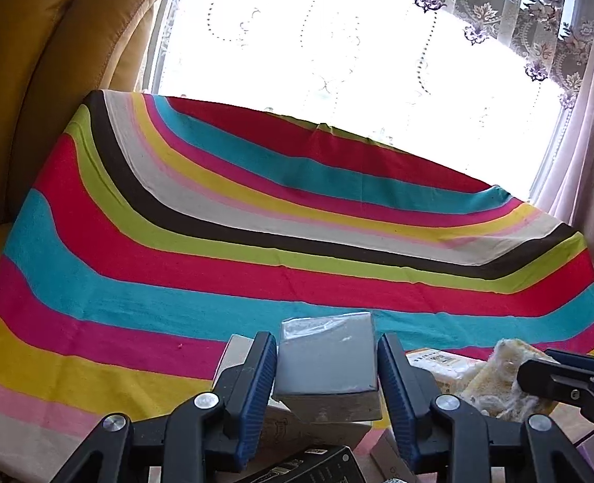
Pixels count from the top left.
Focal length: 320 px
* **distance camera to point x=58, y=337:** 20.5 cm
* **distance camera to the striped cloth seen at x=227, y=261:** 37.3 cm
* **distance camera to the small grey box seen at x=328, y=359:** 11.1 cm
